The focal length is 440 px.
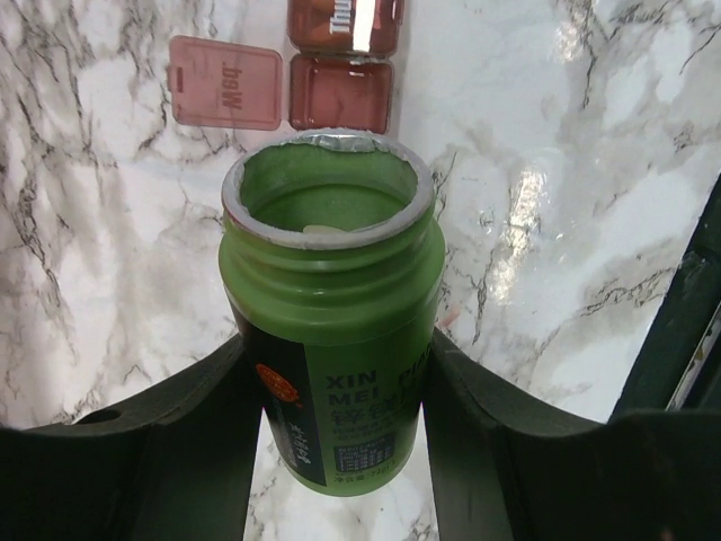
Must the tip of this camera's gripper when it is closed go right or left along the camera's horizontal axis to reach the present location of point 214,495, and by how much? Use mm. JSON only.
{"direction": "left", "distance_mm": 25}

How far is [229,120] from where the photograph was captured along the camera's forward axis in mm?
158

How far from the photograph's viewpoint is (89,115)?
0.649 ft

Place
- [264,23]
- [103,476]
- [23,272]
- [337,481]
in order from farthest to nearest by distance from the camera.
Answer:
[23,272] > [264,23] > [337,481] > [103,476]

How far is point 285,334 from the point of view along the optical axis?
84mm

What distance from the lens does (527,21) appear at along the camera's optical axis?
16.6 centimetres

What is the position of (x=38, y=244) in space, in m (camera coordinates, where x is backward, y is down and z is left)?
(-0.223, -0.016, 0.166)

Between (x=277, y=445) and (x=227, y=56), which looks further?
(x=227, y=56)

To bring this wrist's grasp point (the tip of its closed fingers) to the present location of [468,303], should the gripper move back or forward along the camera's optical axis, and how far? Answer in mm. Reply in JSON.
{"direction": "forward", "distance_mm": 59}

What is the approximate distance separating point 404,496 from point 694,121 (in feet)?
0.756

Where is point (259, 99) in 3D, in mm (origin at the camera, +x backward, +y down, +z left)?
(-161, -64, 38)

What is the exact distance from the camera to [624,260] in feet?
0.632

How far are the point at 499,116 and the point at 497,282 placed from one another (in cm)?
7.2

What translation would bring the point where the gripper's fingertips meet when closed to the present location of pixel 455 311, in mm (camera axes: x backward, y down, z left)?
(-61, -2, -50)

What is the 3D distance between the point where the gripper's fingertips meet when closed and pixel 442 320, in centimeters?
7.7

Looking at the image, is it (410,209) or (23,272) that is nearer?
(410,209)

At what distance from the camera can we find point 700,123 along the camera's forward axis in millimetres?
171

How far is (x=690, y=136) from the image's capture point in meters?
0.173

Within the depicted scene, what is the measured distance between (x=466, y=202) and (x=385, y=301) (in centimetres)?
12.2

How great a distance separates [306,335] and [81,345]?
0.713ft

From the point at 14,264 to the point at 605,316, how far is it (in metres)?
0.298

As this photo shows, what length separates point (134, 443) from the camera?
2.40 inches

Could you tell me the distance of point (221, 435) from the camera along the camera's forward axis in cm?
9.7

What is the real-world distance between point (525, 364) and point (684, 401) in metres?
0.083

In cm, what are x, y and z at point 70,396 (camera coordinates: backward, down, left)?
(-25.5, 7.0, 17.2)

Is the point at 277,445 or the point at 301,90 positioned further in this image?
the point at 301,90

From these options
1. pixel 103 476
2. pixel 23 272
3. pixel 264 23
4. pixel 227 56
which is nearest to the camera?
pixel 103 476
